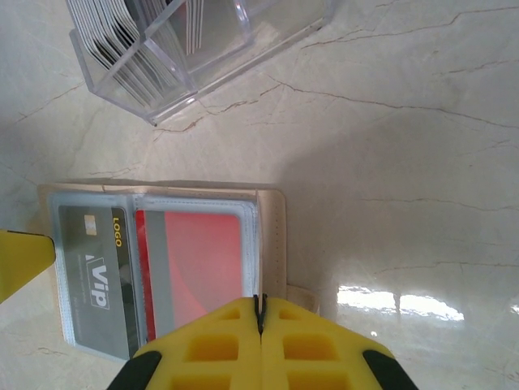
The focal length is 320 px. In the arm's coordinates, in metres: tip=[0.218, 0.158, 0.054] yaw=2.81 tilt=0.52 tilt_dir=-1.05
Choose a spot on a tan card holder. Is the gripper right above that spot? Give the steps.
Tan card holder: at (273, 244)
Going straight down, the gripper lands at: (304, 266)
Offset right in the image ≈ -0.013 m
Offset up in the image ≈ 0.009 m
Image right, in the arm's axes = (cos(yaw), sin(yaw)) = (cos(2.81), sin(2.81)) = (-0.946, 0.326)
Image up, in the arm's axes = (-sin(yaw), cos(yaw)) = (-0.326, -0.946)
Move = offset right · image right + offset up · image up = -0.013 · (-0.946, 0.326) + 0.009 · (-0.326, -0.946) = (0.009, -0.013) m
New position = tip + move = (0.218, 0.158) + (0.009, -0.013) = (0.227, 0.145) m
Distance to move = √(0.009² + (-0.013)²) = 0.016 m
Lined up (within 0.02 m)? 0.016 < 0.02, so yes
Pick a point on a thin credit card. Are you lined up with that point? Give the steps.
Thin credit card: at (208, 264)
Going straight down, the gripper lands at: (304, 266)
Offset right in the image ≈ -0.043 m
Offset up in the image ≈ -0.002 m
Image right, in the arm's axes = (cos(yaw), sin(yaw)) = (cos(2.81), sin(2.81)) = (-0.946, 0.326)
Image up, in the arm's axes = (-sin(yaw), cos(yaw)) = (-0.326, -0.946)
Move = offset right · image right + offset up · image up = -0.043 · (-0.946, 0.326) + (-0.002) · (-0.326, -0.946) = (0.041, -0.012) m
New position = tip + move = (0.218, 0.158) + (0.041, -0.012) = (0.259, 0.146) m
Distance to move = √(0.041² + (-0.012)²) = 0.043 m
Lined up (within 0.02 m)? 0.043 ≥ 0.02, so no
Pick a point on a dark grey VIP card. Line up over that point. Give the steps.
Dark grey VIP card: at (93, 276)
Going straight down, the gripper lands at: (304, 266)
Offset right in the image ≈ -0.118 m
Offset up in the image ≈ -0.019 m
Image right, in the arm's axes = (cos(yaw), sin(yaw)) = (cos(2.81), sin(2.81)) = (-0.946, 0.326)
Image up, in the arm's axes = (-sin(yaw), cos(yaw)) = (-0.326, -0.946)
Move = offset right · image right + offset up · image up = -0.118 · (-0.946, 0.326) + (-0.019) · (-0.326, -0.946) = (0.118, -0.020) m
New position = tip + move = (0.218, 0.158) + (0.118, -0.020) = (0.336, 0.138) m
Distance to move = √(0.118² + (-0.020)²) = 0.120 m
Lined up to begin with (within 0.02 m)? 0.120 ≥ 0.02, so no
